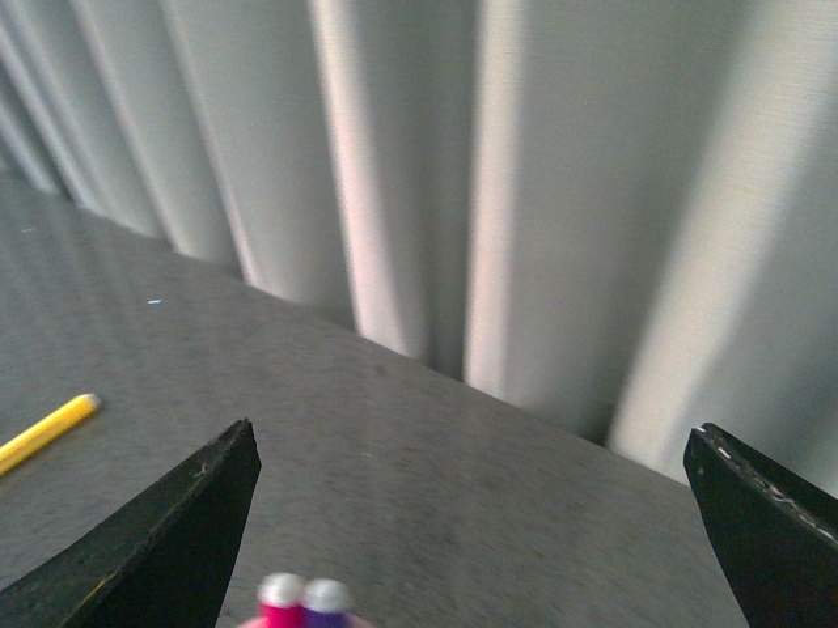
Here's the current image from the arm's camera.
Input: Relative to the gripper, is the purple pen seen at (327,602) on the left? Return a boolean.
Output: True
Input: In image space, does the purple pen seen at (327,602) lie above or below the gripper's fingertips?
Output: Below
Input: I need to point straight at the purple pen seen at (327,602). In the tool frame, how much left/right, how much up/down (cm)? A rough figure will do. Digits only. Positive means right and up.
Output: [-4, -11]
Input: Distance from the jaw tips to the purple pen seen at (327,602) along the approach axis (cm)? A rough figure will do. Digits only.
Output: 3
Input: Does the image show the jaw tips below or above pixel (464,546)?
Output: Above
